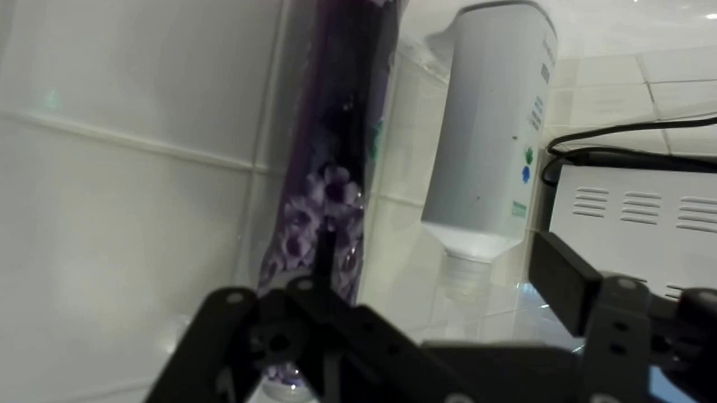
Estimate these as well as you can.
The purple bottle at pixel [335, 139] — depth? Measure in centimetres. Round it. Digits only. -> 16
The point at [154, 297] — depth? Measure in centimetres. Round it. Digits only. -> 20
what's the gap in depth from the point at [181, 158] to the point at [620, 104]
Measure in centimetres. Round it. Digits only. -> 15
